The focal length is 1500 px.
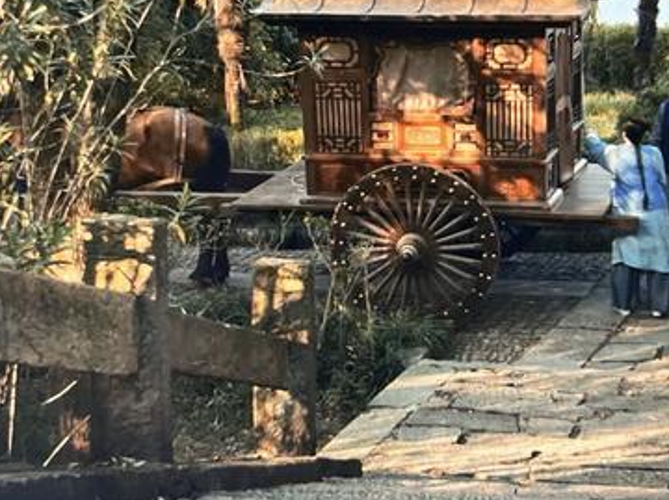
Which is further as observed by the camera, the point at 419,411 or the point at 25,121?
the point at 419,411

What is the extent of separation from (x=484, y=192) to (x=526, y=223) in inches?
16.6

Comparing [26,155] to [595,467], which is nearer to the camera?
[26,155]

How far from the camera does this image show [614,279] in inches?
433

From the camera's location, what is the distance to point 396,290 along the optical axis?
11019 millimetres

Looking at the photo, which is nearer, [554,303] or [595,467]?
[595,467]

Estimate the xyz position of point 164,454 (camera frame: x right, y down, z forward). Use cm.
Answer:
(-52, 63, 470)

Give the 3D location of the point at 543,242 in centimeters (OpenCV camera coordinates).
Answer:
(187, -7, 1339)

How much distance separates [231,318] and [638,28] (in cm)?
1375

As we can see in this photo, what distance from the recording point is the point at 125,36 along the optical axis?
265 inches

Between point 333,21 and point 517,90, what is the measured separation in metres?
1.41

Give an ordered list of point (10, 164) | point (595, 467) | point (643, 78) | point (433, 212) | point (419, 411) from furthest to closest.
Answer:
point (643, 78)
point (433, 212)
point (419, 411)
point (595, 467)
point (10, 164)

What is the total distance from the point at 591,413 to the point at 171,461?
13.9ft

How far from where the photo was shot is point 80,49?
5.48m

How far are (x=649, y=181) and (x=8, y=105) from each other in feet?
21.2

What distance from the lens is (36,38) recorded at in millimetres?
4870

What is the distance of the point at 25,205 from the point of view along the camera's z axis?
17.3 feet

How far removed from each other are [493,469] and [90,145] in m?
2.98

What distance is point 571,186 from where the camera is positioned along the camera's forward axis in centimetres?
1178

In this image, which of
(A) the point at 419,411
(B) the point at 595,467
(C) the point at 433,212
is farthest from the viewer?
(C) the point at 433,212

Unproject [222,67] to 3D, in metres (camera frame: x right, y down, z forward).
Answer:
(-1.53, -2.49, 20.59)

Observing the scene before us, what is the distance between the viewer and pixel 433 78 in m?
10.9

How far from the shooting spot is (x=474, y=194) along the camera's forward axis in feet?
35.0
